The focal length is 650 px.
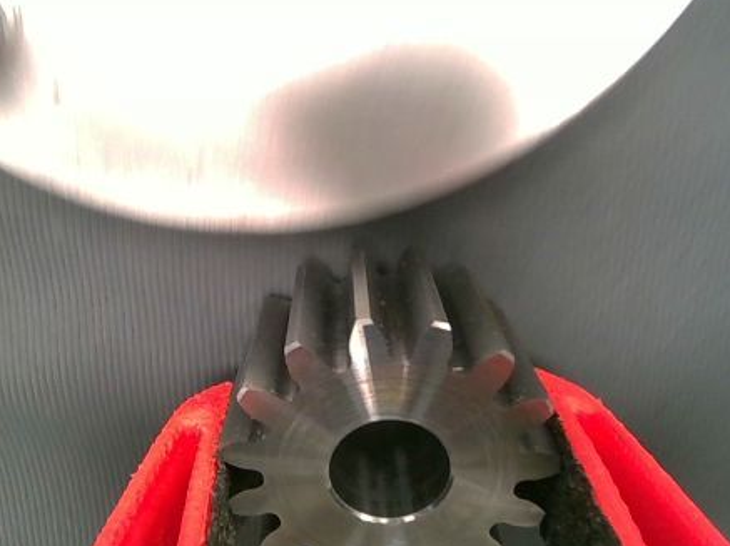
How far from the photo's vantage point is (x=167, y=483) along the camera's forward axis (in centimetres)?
7.4

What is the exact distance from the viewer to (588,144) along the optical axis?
0.095 m

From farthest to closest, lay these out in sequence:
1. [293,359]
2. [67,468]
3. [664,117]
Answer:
[67,468] → [664,117] → [293,359]

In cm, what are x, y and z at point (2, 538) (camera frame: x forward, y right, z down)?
(12.0, -6.9, 5.1)

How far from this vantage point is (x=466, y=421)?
76 mm

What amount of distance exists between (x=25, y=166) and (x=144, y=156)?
0.018m

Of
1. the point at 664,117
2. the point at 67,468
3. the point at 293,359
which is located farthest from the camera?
the point at 67,468

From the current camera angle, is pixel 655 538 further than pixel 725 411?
No

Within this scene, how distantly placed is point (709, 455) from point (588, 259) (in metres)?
0.044

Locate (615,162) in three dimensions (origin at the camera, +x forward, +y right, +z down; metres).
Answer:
(0.096, 0.037, -0.016)

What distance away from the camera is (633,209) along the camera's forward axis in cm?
9.9

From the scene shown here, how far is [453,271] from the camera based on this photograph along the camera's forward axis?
100mm

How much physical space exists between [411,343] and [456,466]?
0.017 meters

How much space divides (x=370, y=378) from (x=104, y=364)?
55mm

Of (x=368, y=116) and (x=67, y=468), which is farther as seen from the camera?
(x=67, y=468)

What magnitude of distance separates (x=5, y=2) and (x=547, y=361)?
96mm

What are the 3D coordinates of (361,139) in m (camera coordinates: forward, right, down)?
(0.090, -0.001, -0.019)

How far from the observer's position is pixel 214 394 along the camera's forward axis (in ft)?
0.296

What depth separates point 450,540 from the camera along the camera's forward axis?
0.272 feet

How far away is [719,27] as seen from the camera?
89 millimetres

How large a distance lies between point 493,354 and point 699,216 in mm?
48

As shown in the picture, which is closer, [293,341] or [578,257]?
[293,341]

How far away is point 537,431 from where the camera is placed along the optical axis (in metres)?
0.081
